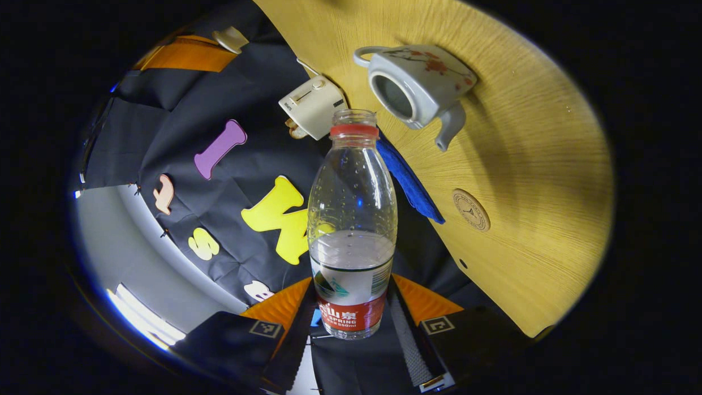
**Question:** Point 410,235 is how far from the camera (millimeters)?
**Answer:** 628

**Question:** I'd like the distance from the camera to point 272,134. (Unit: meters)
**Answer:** 0.570

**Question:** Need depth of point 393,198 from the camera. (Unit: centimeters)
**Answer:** 10.5

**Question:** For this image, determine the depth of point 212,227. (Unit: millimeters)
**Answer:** 695

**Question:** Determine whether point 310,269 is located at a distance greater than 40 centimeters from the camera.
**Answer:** Yes

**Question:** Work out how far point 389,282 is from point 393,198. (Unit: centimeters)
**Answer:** 7.7

